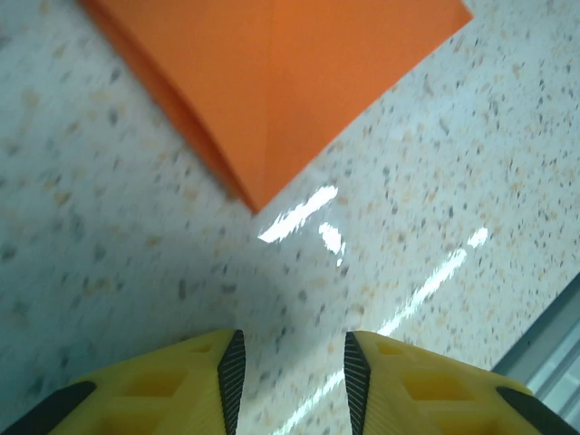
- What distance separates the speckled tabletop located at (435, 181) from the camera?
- The speckled tabletop located at (435, 181) sits 11.9 centimeters from the camera.
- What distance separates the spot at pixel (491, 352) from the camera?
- The spot at pixel (491, 352) sits 15.1 centimeters from the camera.
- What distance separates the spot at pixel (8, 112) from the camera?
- The spot at pixel (8, 112) sits 6.6 centimeters from the camera.
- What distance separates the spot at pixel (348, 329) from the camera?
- The spot at pixel (348, 329) sits 11.3 centimeters from the camera.
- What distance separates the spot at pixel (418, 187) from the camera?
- The spot at pixel (418, 187) sits 11.6 centimeters from the camera.
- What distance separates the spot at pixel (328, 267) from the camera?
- The spot at pixel (328, 267) sits 10.5 centimeters from the camera.
